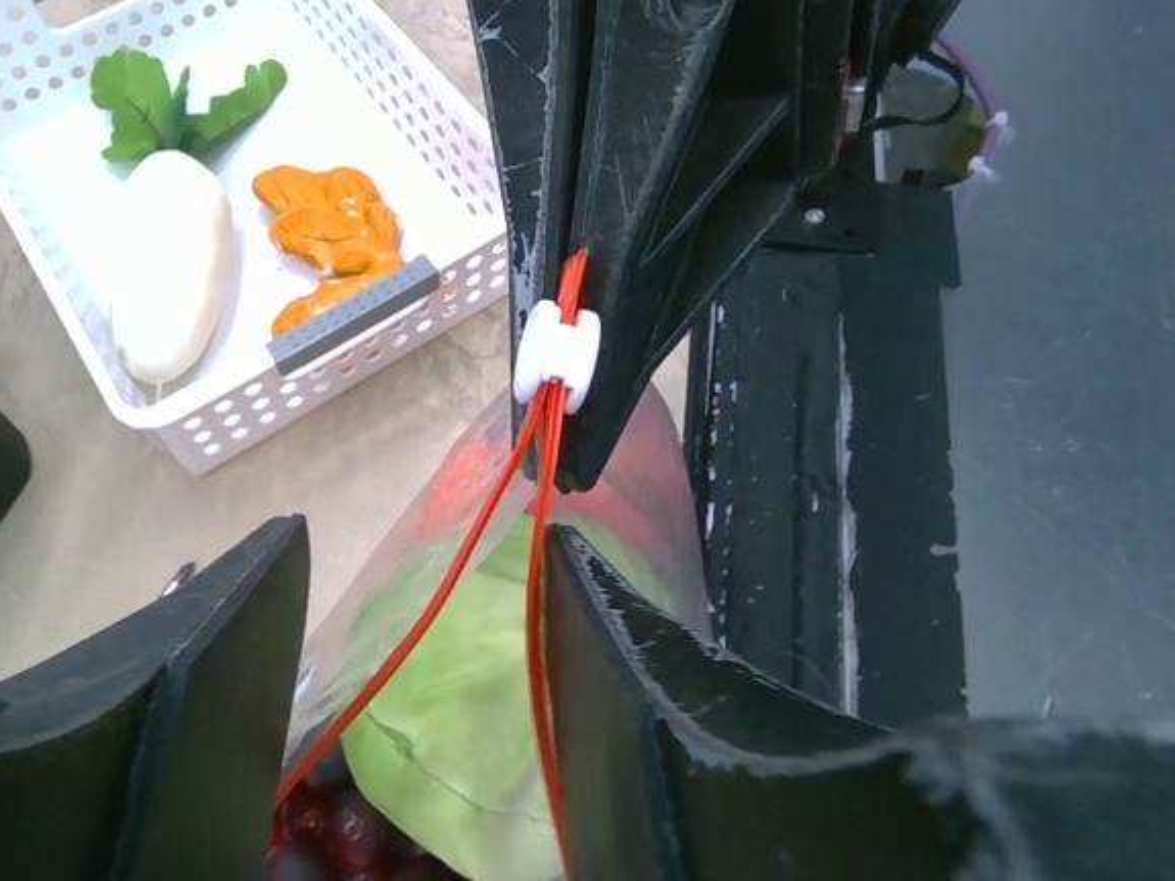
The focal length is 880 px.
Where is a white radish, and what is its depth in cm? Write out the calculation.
Pixel: (170, 221)
Endpoints: (115, 268), (231, 268)
Apparent size = 231 - 115 = 116 px
Actual size ≈ 5.5 cm
Distance from the camera = focal length × actual size / apparent size = 880 × 5.5 / 116 = 41.7 cm
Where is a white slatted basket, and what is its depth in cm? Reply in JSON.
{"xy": [260, 1], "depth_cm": 55.3}
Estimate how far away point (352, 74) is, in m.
0.52
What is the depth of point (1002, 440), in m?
0.41
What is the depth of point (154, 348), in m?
0.41
